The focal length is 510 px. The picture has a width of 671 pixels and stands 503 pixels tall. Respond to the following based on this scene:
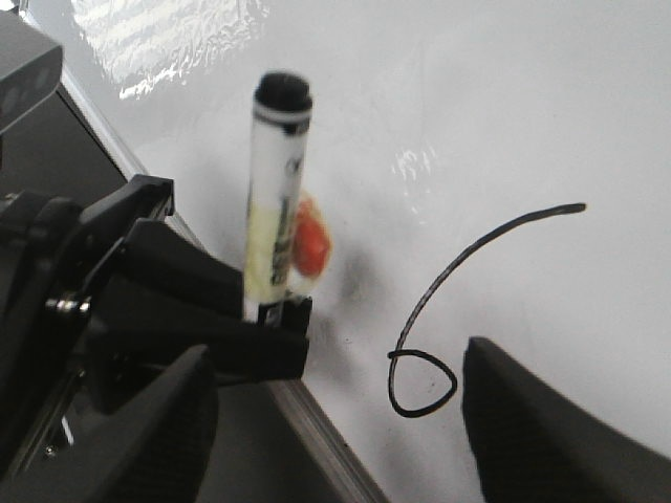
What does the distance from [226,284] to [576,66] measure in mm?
143

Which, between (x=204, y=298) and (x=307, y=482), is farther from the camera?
(x=307, y=482)

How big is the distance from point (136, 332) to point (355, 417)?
0.114 m

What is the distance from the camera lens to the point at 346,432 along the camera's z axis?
237mm

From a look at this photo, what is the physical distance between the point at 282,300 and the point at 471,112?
10.4 centimetres

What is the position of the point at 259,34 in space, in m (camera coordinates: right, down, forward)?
(-0.047, -0.122, 0.305)

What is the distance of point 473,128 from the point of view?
0.658 feet

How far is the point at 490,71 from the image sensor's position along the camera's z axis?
0.197m

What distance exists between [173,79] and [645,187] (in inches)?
12.67

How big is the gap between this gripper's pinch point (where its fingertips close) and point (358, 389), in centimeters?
12.2

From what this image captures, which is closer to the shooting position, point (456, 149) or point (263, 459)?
point (456, 149)

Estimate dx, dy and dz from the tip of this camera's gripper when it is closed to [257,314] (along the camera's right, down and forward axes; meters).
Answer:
(-0.029, -0.007, 0.057)

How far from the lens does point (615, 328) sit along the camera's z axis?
163 millimetres

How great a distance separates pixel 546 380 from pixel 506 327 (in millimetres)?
22

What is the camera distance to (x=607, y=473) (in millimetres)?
65

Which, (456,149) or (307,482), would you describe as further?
(307,482)

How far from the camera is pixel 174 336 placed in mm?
166

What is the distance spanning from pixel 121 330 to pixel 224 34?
23.7cm

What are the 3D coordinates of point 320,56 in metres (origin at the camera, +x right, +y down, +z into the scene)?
(-0.010, -0.095, 0.265)

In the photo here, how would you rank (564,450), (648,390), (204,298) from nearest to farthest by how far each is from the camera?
(564,450), (648,390), (204,298)

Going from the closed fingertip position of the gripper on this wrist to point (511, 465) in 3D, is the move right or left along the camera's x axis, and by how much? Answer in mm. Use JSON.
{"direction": "right", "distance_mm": 29}

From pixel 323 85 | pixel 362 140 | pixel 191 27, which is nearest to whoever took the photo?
pixel 362 140

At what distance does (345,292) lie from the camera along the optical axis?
242mm

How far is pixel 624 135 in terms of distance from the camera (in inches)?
6.45

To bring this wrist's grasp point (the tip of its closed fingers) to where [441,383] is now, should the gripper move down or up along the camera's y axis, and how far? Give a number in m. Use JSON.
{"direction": "down", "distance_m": 0.025}

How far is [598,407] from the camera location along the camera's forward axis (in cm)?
16.5

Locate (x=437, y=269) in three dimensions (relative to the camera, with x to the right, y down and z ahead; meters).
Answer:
(0.040, 0.012, 0.208)
